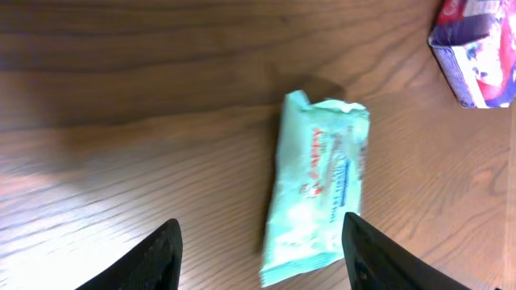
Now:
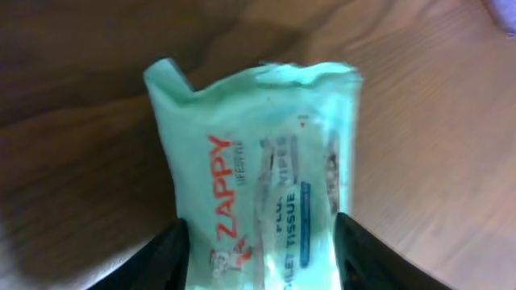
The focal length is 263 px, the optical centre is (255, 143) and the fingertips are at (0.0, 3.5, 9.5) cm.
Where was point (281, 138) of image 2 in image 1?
[341, 135]
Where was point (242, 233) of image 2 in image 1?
[319, 178]
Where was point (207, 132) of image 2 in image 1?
[311, 126]
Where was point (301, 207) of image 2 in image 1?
[345, 172]
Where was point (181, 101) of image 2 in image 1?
[300, 110]
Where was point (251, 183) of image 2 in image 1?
[327, 153]
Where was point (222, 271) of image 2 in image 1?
[306, 197]
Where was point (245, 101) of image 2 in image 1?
[327, 114]
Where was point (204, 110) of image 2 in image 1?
[310, 116]
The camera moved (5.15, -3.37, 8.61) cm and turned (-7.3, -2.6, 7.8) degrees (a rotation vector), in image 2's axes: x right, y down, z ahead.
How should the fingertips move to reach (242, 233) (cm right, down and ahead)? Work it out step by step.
In image 1: (319, 178)
Lens distortion: small
Corrected for the turn = (319, 178) rotated by (7.3, 2.6, -7.8) degrees = (333, 135)
Parallax in y = 135 - 233 = -98 px
Pixels from centre = 135 - 143 = -8 px
Depth = (focal length × move down - pixels from centre × move ahead) / parallax = (263 × (-3.37) - (-8) × 8.61) / (-98) = (-886.31 - (-68.88)) / (-98) = -817.43 / (-98) = 8.3 cm
Right of the camera = (x - centre x) × depth / focal length = (242 - 255) × 8.3 / 263 = -0.4 cm
Down from the camera = (y - centre y) × depth / focal length = (233 - 143) × 8.3 / 263 = 2.8 cm
From the fingertips = (right, down, depth) - fingertips = (-0.4, 2.8, 8.3) - (0.0, 3.5, 9.5) = (-0.4, -0.7, -1.2) cm
Between the fingers? maybe
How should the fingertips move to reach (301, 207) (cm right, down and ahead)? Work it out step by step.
In image 1: (345, 172)
Lens distortion: small
Corrected for the turn = (345, 172) rotated by (7.3, 2.6, -7.8) degrees = (359, 125)
Parallax in y = 125 - 207 = -82 px
Pixels from centre = 125 - 143 = -18 px
Depth = (focal length × move down - pixels from centre × move ahead) / parallax = (263 × (-3.37) - (-18) × 8.61) / (-82) = (-886.31 - (-154.98)) / (-82) = -731.33 / (-82) = 8.9 cm
Right of the camera = (x - centre x) × depth / focal length = (301 - 255) × 8.9 / 263 = 1.6 cm
Down from the camera = (y - centre y) × depth / focal length = (207 - 143) × 8.9 / 263 = 2.2 cm
From the fingertips = (right, down, depth) - fingertips = (1.6, 2.2, 8.9) - (0.0, 3.5, 9.5) = (1.6, -1.3, -0.6) cm
Between the fingers? maybe
